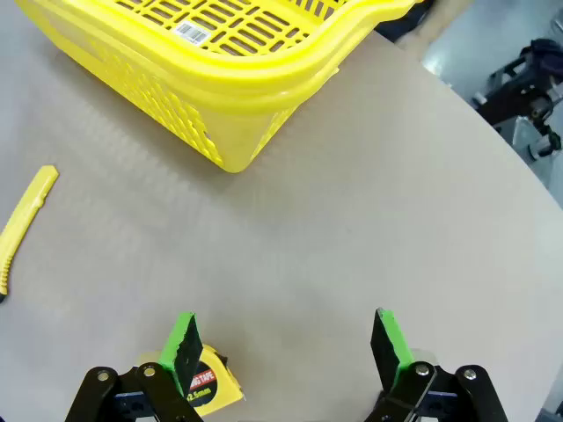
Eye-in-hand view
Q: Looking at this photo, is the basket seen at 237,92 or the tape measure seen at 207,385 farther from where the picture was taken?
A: tape measure
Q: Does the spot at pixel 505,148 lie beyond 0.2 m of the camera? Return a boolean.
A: true
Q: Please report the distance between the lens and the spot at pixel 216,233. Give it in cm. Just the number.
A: 25.3
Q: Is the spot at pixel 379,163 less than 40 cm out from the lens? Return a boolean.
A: true
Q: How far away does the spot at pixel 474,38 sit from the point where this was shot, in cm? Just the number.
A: 163.6
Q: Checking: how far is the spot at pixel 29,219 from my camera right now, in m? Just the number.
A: 0.226
